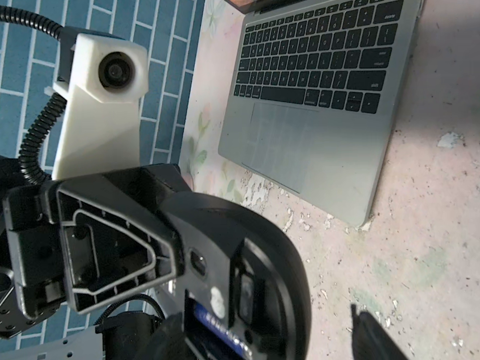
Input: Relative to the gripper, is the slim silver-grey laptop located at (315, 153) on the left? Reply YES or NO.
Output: NO
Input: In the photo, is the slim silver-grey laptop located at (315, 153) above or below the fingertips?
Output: above
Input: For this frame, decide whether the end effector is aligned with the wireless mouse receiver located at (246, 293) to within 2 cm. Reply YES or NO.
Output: YES
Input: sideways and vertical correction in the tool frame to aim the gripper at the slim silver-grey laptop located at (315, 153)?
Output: right by 0.055 m, down by 0.055 m
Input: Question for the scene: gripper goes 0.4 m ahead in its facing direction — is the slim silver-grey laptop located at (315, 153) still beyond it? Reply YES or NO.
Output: NO
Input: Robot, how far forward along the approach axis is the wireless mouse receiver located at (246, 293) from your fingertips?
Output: 0.006 m
